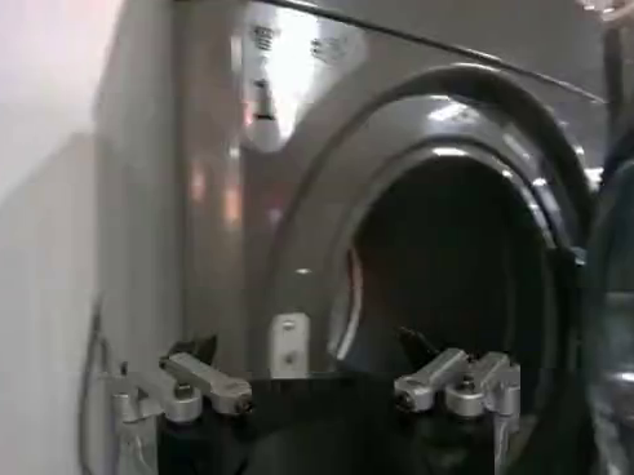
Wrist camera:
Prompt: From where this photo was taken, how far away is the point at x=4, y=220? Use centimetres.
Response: About 90.8 centimetres.

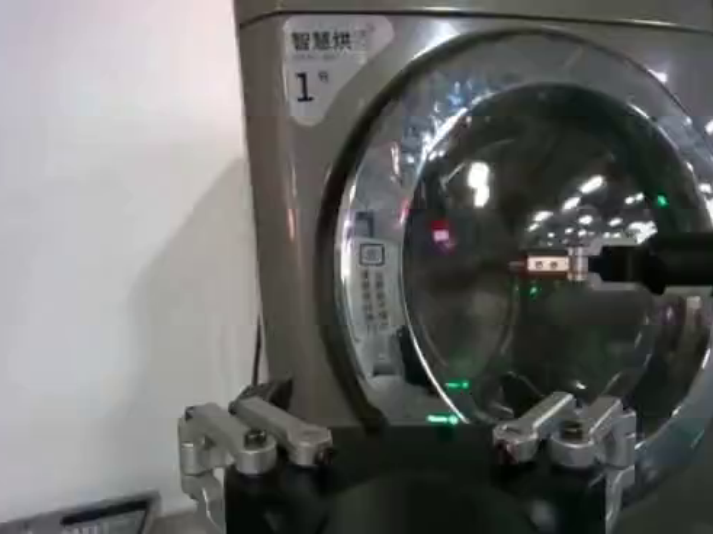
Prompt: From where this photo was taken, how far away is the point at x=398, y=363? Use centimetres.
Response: About 50.7 centimetres.

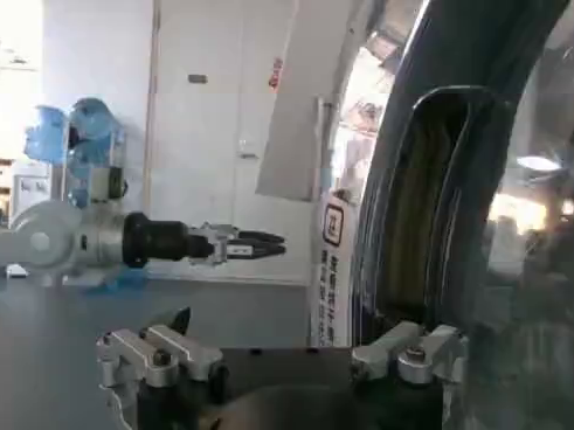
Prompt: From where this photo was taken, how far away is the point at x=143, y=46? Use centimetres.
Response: About 293.4 centimetres.

